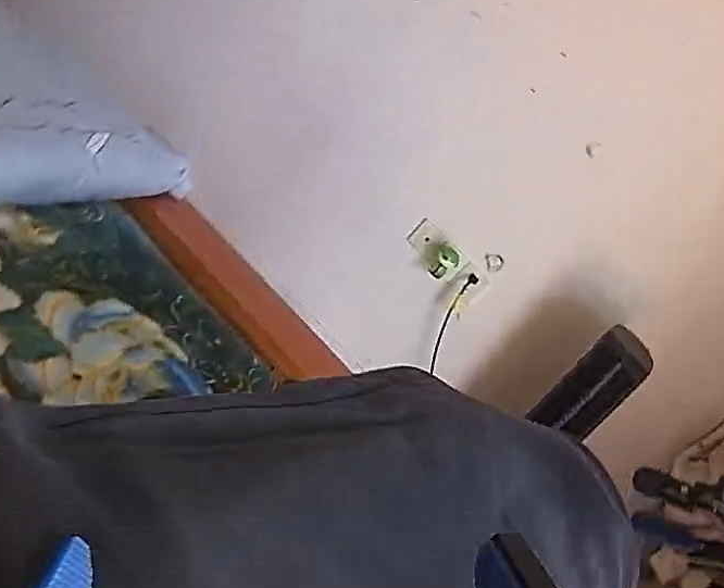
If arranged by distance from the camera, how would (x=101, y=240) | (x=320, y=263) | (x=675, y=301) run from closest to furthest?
(x=101, y=240), (x=675, y=301), (x=320, y=263)

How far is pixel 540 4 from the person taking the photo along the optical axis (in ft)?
5.51

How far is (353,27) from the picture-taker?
1.89m

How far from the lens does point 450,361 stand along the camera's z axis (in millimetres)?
1875

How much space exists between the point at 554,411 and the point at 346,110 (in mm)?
1029

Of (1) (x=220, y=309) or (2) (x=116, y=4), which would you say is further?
(2) (x=116, y=4)

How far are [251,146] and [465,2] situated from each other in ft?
2.59

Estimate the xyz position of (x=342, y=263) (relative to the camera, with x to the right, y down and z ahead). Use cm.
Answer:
(-5.5, -8.9, 196.3)

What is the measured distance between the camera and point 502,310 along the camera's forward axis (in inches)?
71.19

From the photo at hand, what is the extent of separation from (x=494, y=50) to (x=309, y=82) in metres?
0.56

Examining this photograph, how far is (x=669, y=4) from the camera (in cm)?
154.5

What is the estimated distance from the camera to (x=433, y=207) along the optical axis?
185.3 cm

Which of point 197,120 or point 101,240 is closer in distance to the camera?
point 101,240

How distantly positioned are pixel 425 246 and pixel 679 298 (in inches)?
28.18

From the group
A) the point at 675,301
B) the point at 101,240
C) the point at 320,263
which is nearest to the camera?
the point at 101,240

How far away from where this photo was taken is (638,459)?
1.69m

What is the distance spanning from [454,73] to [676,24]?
0.64 m

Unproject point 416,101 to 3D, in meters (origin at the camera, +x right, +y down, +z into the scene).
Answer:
(0.163, -0.542, 1.840)

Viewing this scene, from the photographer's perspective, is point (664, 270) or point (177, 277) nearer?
point (177, 277)

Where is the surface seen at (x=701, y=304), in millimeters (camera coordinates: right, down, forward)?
(894, 10, 1599)

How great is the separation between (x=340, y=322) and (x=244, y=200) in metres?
0.49

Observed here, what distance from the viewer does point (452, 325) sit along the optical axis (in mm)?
1862

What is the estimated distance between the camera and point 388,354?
1942 mm
